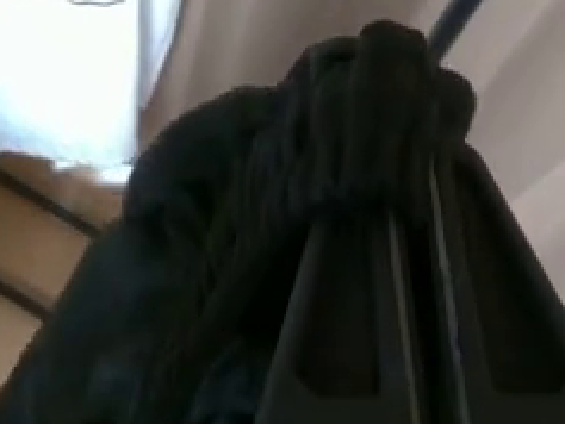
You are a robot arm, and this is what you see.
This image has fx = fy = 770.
* **front-most of point x=547, y=127, point x=67, y=156:** point x=547, y=127
* **point x=25, y=3 z distance from camera (millimetres):** 829
* **viewer distance to point x=556, y=58 (millimetres):** 827
* **camera depth of point x=15, y=246 (millimetres):** 1352
* **point x=15, y=246 to point x=547, y=127 straight line (millimetres):** 903
